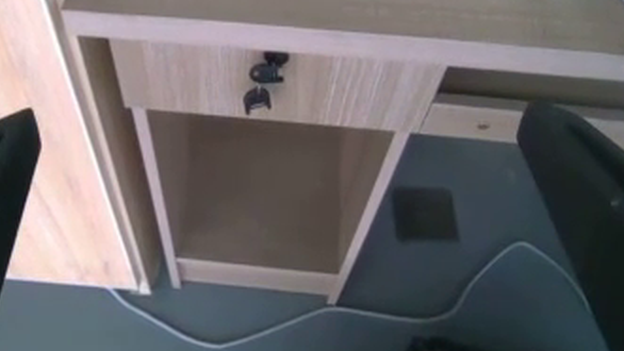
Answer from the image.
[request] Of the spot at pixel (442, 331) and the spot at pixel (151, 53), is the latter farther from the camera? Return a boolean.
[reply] False
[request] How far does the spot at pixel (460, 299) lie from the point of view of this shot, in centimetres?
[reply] Around 114.3 centimetres.
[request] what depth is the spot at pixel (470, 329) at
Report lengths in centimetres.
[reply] 111.7 centimetres or so.
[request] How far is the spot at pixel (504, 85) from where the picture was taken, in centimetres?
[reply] It's 59.9 centimetres away.
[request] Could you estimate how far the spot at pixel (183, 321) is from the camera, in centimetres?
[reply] About 105.2 centimetres from the camera.
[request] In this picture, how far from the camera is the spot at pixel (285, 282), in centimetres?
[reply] Roughly 105.6 centimetres from the viewpoint.
